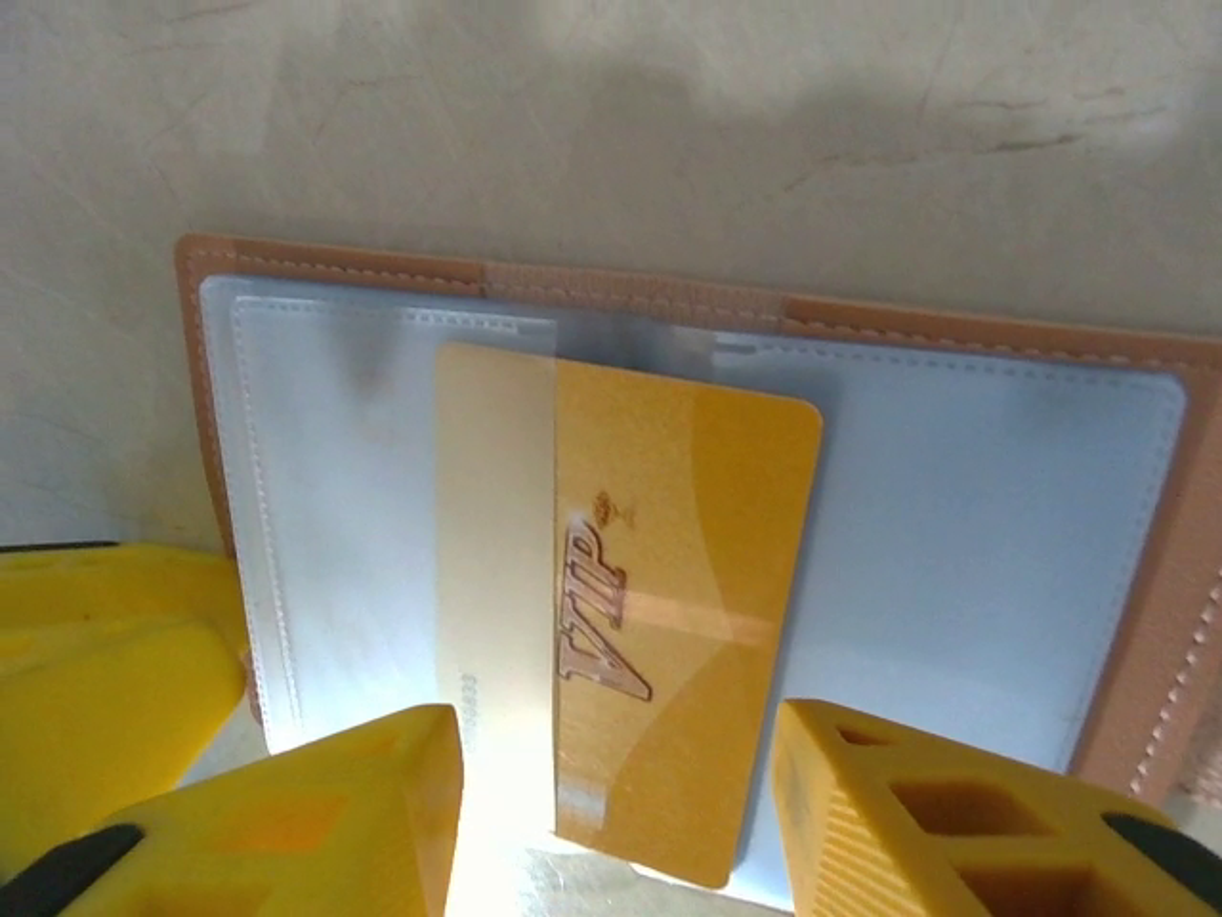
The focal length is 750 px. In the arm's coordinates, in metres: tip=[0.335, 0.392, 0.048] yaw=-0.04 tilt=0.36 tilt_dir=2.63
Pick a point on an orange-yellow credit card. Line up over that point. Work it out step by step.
Orange-yellow credit card: at (680, 491)
Going straight down, the gripper lands at: (662, 649)
Offset right in the picture ≈ 0.003 m
Offset up in the picture ≈ 0.026 m
Picture right, in the arm's axes = (cos(yaw), sin(yaw)) = (cos(-0.04), sin(-0.04)) = (0.999, -0.040)
Picture up, in the arm's axes = (-sin(yaw), cos(yaw)) = (0.040, 0.999)
Move = offset right · picture right + offset up · picture up = 0.003 · (0.999, -0.040) + 0.026 · (0.040, 0.999) = (0.004, 0.026) m
New position = tip + move = (0.335, 0.392) + (0.004, 0.026) = (0.339, 0.418) m
Distance to move = √(0.004² + 0.026²) = 0.026 m
Already lined up (within 0.02 m)? 0.026 ≥ 0.02, so no
